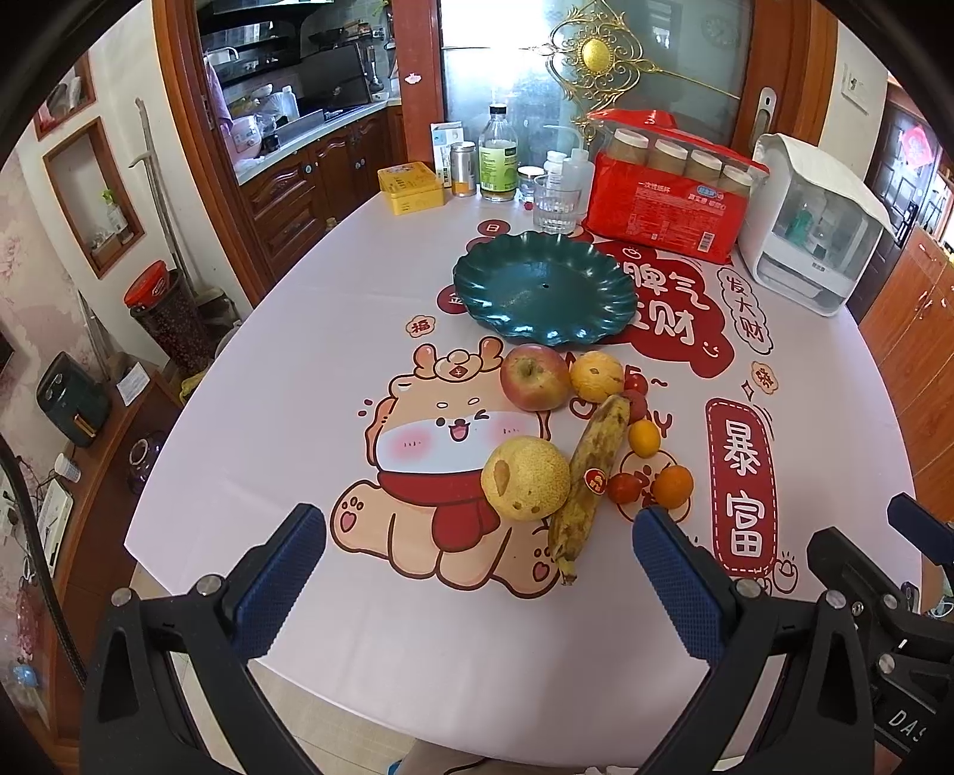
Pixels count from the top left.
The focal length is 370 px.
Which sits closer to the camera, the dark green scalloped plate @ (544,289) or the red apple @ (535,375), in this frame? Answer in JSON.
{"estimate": "red apple"}
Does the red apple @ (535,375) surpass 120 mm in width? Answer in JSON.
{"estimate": false}
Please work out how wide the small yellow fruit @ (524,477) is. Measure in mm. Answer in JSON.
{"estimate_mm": 70}
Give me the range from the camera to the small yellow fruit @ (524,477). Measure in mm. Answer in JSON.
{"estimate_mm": 254}
